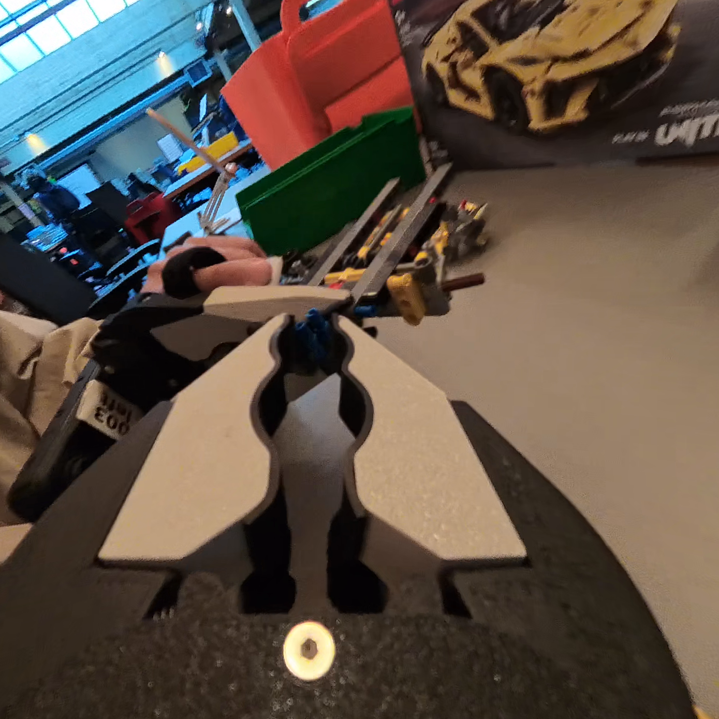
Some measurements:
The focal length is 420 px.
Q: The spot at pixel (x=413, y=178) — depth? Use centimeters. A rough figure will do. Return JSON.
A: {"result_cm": 65}
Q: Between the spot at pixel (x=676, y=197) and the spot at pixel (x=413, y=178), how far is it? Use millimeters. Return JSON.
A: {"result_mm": 374}
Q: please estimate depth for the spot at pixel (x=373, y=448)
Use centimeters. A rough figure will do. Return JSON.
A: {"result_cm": 8}
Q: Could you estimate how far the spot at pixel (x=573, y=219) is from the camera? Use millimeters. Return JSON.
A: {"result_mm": 387}
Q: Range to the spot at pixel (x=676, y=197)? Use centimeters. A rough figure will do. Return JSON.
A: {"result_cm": 35}
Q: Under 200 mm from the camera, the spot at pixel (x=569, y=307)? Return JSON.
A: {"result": false}
